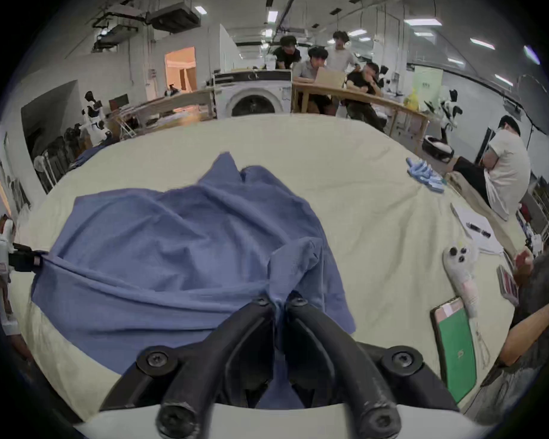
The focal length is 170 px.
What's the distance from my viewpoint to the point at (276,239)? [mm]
The depth is 170mm.

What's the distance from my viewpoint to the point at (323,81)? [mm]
The depth is 1220mm.

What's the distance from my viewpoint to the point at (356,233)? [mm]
The depth is 225mm.

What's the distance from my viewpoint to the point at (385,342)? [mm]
The depth is 121mm.

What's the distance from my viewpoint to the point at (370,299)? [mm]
The depth is 157mm.

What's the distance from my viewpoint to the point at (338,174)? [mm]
The depth is 340mm.

